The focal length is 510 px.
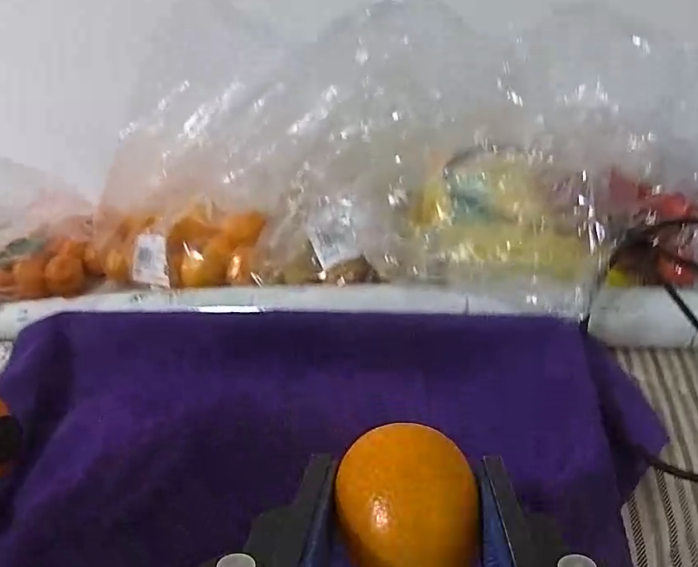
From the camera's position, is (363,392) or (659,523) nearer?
(659,523)

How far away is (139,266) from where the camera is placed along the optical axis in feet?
1.27

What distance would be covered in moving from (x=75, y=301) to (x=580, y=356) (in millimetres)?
331

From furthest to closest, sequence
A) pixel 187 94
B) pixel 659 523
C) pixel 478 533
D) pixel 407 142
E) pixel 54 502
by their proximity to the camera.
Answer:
1. pixel 187 94
2. pixel 407 142
3. pixel 54 502
4. pixel 659 523
5. pixel 478 533

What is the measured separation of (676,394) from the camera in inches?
8.43

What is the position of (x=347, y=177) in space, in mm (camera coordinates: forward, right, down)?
(321, -2, -67)

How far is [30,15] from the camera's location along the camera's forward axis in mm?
374

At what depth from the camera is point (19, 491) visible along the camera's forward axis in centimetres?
23.5

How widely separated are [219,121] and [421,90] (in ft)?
0.49

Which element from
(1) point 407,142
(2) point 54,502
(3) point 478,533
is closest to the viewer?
(3) point 478,533

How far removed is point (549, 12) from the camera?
0.32m

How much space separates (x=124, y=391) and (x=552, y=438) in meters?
0.24

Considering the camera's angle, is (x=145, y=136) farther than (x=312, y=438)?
Yes

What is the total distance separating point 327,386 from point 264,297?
0.07 meters

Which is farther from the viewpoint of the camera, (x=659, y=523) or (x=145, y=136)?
(x=145, y=136)

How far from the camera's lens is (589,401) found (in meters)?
0.18

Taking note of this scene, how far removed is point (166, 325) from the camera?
0.29m

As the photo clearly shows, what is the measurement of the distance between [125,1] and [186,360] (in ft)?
1.04

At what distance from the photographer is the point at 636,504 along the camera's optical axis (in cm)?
17.3

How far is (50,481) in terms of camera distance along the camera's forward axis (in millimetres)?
239

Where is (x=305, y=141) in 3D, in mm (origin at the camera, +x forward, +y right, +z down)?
(344, -31, -98)

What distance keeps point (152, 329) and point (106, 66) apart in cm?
27.0

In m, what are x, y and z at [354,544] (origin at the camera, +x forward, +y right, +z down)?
(0.095, 0.000, 0.053)
